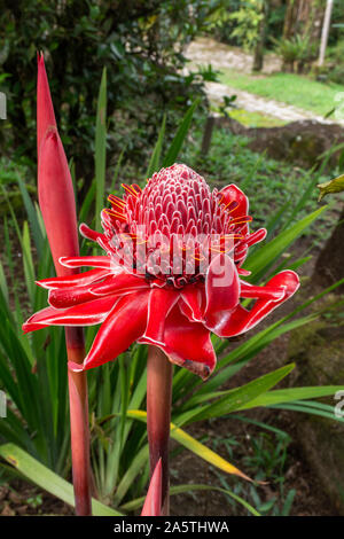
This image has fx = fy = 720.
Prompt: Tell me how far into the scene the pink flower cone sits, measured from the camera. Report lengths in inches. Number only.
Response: 16.1

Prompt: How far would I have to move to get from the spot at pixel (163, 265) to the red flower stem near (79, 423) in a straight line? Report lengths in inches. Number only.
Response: 4.7

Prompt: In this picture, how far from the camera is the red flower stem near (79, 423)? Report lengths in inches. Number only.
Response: 17.7

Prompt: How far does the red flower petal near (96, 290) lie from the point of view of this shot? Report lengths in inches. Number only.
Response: 15.7

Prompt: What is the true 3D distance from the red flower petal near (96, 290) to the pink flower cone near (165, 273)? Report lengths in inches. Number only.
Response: 1.6

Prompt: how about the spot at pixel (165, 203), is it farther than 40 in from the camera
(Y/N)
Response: N.

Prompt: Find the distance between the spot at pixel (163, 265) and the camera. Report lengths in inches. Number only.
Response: 16.1

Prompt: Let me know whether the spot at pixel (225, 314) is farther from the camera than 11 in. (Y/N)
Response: Y.

